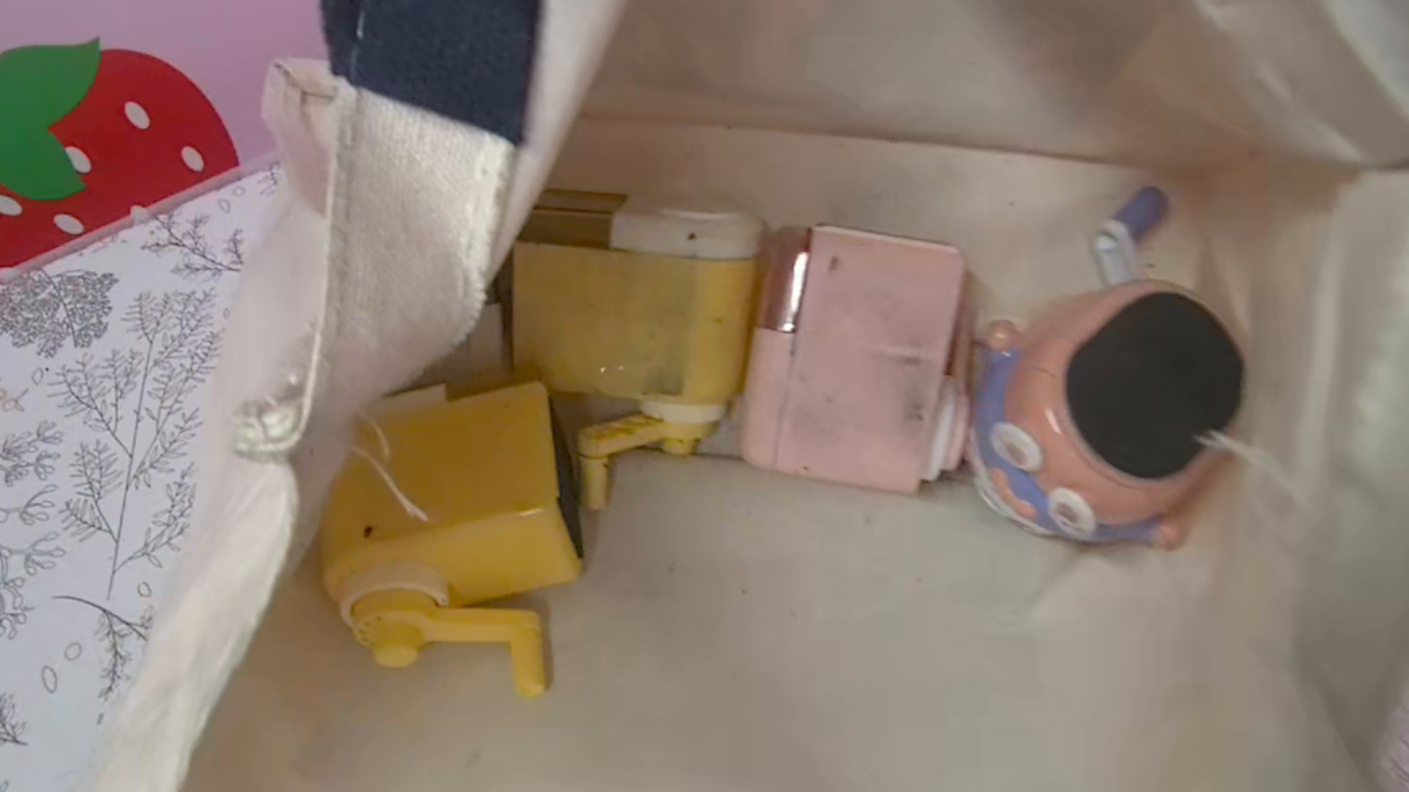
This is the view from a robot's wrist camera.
**Question:** When the wrist drifts right in the image from above the round pink cartoon sharpener at (1099, 420), is it going away from or toward the yellow crank sharpener at (454, 517)?
**Answer:** away from

**Question:** Suppose two copies of the yellow crank sharpener at (454, 517) slid sideways at the same speed in opposite directions. Which way, right or left, is the one that exits the photo last going?
**Answer:** right

**Question:** Viewing this photo on a small screen that starts at the top and scrolls down, which of the pink boxy sharpener at (856, 363) or the yellow crank sharpener at (454, 517) comes into view last?
**Answer:** the yellow crank sharpener

**Question:** In a Ken Burns effect going from the pink boxy sharpener at (856, 363) to the round pink cartoon sharpener at (1099, 420), does the view drift left or right?
**Answer:** right

